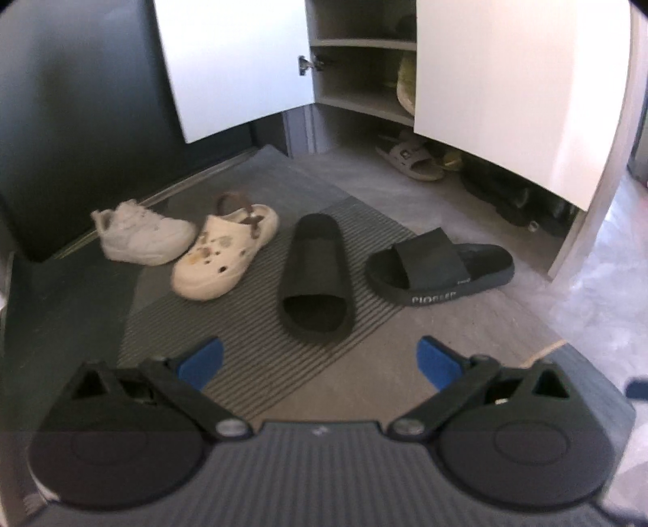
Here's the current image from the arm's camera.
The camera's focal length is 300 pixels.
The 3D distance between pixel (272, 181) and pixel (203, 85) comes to 323mm.
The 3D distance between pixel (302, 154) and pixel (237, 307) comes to 589mm.
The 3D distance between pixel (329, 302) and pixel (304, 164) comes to 536mm.
